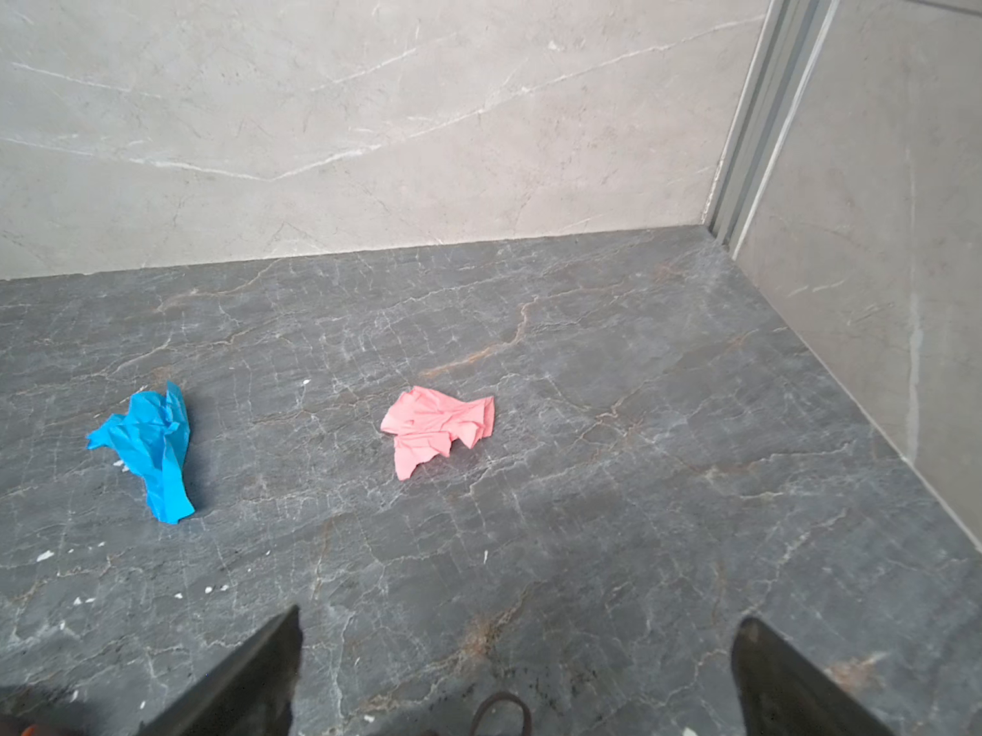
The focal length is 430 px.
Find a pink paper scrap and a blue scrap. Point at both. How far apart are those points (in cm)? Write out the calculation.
Pink paper scrap: at (426, 418), depth ≈ 26.6 cm
Blue scrap: at (146, 434), depth ≈ 25.2 cm
Offset across the image ≈ 15.9 cm
Depth offset = 26.6 − 25.2 = 1.4 cm
Distance = √(offset across the image² + depth offset²) = √(15.9² + 1.4²) = 16.0 cm
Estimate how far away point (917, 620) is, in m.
0.204
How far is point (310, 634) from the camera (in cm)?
20.0
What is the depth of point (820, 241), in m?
0.375
